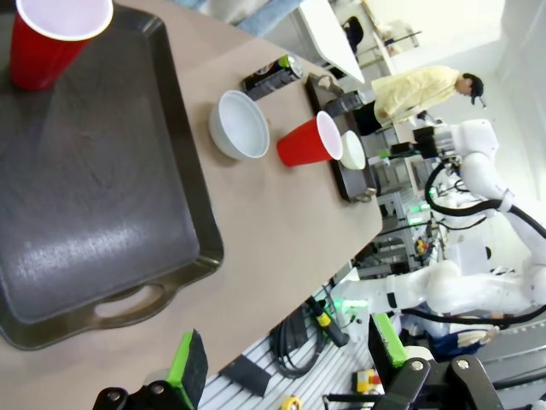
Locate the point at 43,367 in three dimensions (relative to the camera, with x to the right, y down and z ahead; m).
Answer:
(-0.203, 0.142, 0.203)

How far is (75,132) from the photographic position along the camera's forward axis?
28.0cm

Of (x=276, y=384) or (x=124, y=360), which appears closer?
(x=124, y=360)

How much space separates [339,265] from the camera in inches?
26.93

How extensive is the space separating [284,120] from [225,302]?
0.407 metres

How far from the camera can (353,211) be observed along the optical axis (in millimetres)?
834

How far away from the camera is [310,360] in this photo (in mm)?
724

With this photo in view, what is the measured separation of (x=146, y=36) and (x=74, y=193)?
0.861 feet

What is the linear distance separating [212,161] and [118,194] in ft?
0.527

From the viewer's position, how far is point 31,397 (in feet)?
0.597

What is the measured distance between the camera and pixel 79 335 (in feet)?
0.812

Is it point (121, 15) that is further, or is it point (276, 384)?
point (276, 384)

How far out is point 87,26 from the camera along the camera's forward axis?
0.682 ft

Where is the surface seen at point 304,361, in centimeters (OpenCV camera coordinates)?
(9.4, 37.3, 70.6)

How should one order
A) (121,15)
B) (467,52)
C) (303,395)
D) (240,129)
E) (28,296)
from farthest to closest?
1. (467,52)
2. (303,395)
3. (240,129)
4. (121,15)
5. (28,296)

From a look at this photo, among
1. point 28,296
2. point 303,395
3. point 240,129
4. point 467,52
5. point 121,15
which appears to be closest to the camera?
point 28,296

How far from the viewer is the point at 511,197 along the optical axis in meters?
0.551

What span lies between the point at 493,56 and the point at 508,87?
54.1 cm

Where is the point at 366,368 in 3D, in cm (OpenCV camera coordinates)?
(36.8, 57.4, 99.6)

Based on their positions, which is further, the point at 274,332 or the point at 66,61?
the point at 274,332

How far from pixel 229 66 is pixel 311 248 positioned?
385 mm

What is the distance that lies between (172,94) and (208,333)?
319 millimetres

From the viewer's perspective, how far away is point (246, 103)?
484 mm
